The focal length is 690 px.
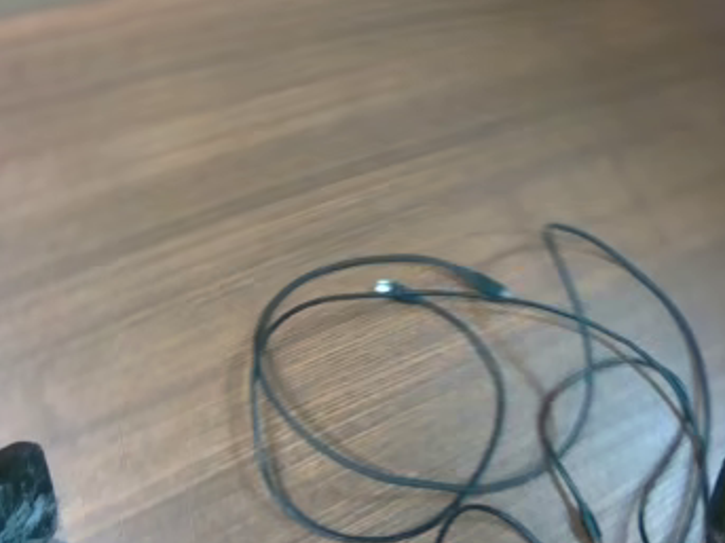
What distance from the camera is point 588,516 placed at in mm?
415

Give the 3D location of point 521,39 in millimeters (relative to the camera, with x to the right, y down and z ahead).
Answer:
(144, -211, 606)

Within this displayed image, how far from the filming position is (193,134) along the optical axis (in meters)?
0.505

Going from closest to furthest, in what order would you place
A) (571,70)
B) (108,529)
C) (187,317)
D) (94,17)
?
(108,529) → (187,317) → (94,17) → (571,70)

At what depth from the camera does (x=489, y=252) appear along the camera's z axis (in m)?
0.494

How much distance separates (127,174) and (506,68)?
0.326 meters

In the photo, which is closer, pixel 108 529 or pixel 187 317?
pixel 108 529

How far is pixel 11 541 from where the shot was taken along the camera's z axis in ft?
0.289

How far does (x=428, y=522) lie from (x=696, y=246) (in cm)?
30.4

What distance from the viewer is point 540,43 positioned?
1.990 ft

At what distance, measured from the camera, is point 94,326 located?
0.427 metres

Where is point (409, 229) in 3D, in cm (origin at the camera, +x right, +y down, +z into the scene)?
(3.4, -3.1, 49.3)

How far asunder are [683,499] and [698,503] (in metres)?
0.010

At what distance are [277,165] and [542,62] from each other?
0.263 meters

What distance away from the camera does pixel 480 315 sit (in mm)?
469

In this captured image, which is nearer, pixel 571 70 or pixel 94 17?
pixel 94 17

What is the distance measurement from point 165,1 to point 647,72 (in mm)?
429

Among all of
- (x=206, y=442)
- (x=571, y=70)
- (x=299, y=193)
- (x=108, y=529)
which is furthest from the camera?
(x=571, y=70)

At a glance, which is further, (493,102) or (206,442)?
(493,102)

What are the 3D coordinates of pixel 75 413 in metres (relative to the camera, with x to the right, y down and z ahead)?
(-0.165, 0.081, 0.403)

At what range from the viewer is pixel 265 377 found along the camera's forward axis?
16.84 inches

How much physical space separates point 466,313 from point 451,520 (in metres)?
0.135

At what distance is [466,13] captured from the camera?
2.002 feet
